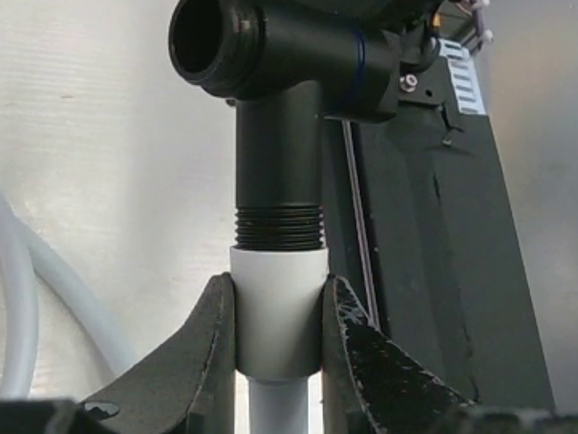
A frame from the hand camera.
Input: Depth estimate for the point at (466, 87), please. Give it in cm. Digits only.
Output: 53.9
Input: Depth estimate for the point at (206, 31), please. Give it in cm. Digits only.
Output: 13.5
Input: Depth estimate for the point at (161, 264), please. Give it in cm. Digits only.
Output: 38.0
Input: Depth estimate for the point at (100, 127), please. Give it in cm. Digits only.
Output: 39.7
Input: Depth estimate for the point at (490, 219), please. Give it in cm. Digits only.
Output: 49.1
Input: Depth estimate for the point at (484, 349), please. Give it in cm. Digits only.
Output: 44.4
